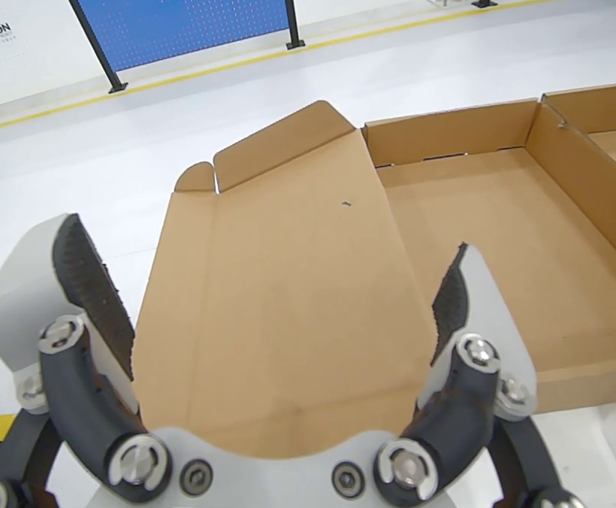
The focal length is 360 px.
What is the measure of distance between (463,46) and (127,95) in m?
2.420

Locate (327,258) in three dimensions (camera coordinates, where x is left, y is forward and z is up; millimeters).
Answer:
(-17, 326, -3)

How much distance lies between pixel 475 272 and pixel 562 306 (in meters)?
0.282

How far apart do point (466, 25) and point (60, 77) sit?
3.210 metres

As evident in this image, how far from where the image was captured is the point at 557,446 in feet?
0.869

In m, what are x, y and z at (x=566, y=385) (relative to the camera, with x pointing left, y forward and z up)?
(-0.162, 0.240, -0.082)

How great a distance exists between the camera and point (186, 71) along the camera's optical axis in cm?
267.3

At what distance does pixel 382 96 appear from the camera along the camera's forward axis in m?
1.940

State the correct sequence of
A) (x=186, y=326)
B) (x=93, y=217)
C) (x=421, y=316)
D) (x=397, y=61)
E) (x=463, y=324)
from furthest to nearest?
(x=397, y=61) → (x=93, y=217) → (x=186, y=326) → (x=421, y=316) → (x=463, y=324)

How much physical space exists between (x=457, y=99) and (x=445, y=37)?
829mm

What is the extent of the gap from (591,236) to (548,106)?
0.557 feet

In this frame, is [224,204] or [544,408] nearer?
[544,408]

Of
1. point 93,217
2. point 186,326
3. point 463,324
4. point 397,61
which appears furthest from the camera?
point 397,61

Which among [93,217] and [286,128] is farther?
[93,217]

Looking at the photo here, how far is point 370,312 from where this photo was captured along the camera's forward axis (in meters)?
0.278

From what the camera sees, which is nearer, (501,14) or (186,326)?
(186,326)

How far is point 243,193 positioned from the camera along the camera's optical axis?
1.439 feet

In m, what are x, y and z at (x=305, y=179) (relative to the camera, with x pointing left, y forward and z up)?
(0.003, 0.405, 0.085)

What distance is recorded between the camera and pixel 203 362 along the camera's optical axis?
30.2 cm

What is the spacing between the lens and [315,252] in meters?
0.336

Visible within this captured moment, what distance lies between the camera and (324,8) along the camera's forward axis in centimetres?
259.0

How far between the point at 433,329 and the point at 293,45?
2.908 metres

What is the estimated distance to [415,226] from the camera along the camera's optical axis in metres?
0.413
